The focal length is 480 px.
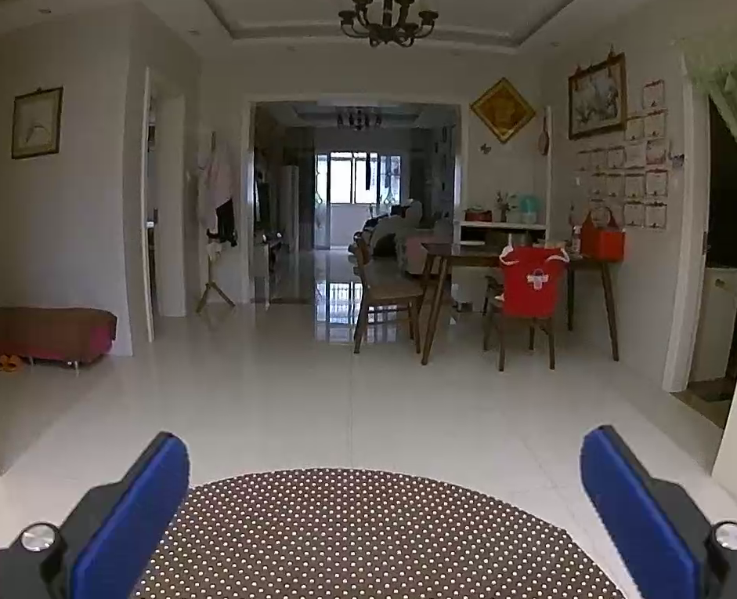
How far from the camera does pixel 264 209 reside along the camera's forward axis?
4759 millimetres

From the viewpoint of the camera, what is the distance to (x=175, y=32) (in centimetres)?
337.8

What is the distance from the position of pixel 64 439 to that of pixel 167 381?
33.38 inches

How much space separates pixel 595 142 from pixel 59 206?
3.94 metres

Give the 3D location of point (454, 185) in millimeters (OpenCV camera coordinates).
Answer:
(827, -1099, 4512)

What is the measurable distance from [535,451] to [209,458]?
1413 mm

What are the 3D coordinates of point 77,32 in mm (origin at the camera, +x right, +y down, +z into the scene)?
(-2097, -1898, 2593)

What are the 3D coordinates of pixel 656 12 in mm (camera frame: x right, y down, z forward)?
(1808, -1823, 2245)

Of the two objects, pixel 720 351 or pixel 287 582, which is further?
pixel 720 351

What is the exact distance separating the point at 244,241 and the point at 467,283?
6.850 feet

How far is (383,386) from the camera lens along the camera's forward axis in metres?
2.71

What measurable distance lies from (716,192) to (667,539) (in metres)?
2.98

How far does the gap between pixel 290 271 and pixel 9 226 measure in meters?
2.84

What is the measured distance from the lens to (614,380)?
2.71 m

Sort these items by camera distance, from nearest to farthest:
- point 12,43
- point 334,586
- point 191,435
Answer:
1. point 334,586
2. point 191,435
3. point 12,43

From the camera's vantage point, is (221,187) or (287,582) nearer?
(287,582)

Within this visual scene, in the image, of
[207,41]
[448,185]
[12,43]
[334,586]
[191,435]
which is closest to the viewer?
[334,586]

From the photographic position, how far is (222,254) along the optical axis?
4351 mm

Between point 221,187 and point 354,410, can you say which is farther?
point 221,187

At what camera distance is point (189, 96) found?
3863 mm

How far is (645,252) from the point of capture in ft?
8.92

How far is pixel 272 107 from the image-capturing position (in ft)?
15.03

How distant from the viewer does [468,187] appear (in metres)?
4.42
